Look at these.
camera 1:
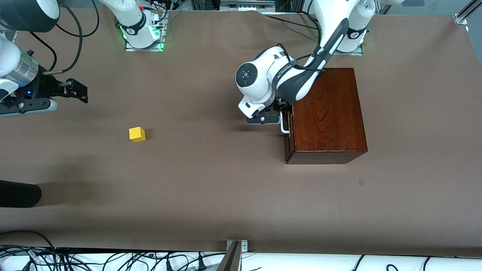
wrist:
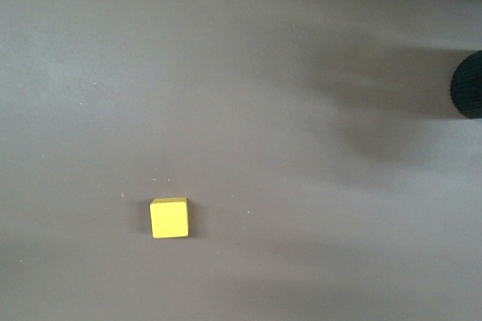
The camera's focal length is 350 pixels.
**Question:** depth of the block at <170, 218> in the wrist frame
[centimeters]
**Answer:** 48.2 cm

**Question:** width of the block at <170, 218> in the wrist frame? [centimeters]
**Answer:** 5.3 cm

